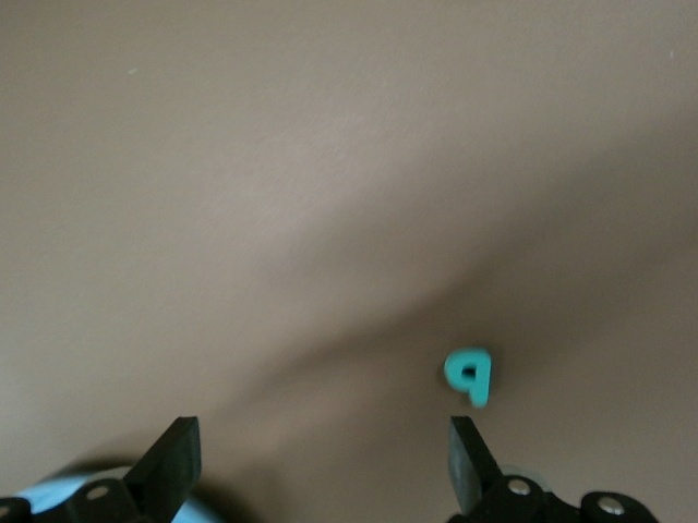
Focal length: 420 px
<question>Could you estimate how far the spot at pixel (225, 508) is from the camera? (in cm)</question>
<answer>28 centimetres.</answer>
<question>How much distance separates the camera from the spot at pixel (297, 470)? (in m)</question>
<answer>0.27 metres.</answer>
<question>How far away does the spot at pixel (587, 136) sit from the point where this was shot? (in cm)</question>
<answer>23 centimetres.</answer>
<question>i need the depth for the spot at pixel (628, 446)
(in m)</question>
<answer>0.26 metres.</answer>
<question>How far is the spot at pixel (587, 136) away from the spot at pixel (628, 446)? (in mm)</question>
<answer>190 millimetres.</answer>
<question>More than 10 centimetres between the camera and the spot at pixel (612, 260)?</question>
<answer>Yes.</answer>
